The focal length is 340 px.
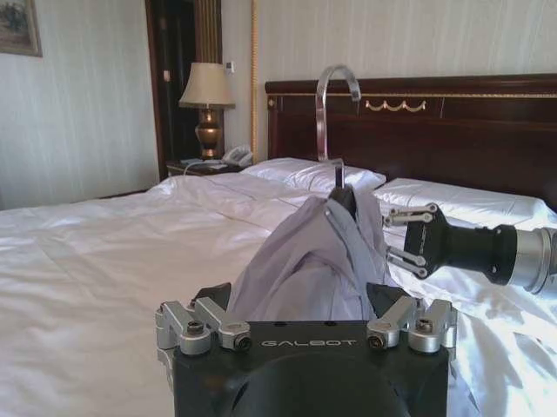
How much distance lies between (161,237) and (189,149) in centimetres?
286.1

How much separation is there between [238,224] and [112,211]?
1.914 ft

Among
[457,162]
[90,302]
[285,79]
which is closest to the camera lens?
[90,302]

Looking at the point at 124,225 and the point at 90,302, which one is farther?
the point at 124,225

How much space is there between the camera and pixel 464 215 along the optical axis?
53.40 inches

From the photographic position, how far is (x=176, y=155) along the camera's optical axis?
12.637 ft

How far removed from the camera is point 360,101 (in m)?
2.043

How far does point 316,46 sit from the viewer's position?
7.260 feet

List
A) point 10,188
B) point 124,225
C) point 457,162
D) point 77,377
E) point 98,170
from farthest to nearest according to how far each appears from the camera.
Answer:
point 98,170 > point 10,188 > point 457,162 > point 124,225 > point 77,377

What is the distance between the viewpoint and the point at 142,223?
4.315ft

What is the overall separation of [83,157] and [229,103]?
5.540 ft

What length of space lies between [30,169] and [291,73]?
245.8cm

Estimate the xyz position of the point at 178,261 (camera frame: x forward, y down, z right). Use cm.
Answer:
(100.7, 14.4, -29.8)

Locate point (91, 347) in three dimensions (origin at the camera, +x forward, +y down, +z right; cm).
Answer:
(64.1, 25.5, -35.6)

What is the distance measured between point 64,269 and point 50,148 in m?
2.739

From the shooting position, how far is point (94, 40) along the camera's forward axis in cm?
316.3

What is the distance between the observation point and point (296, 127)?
2406 mm

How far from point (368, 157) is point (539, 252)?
1.809 meters

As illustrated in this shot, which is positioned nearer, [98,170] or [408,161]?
[408,161]

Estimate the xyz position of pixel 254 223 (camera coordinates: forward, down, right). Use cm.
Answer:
(130.4, 4.1, -9.7)

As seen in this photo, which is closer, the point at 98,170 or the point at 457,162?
the point at 457,162

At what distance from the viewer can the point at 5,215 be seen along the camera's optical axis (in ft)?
4.402

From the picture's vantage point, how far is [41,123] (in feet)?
9.864
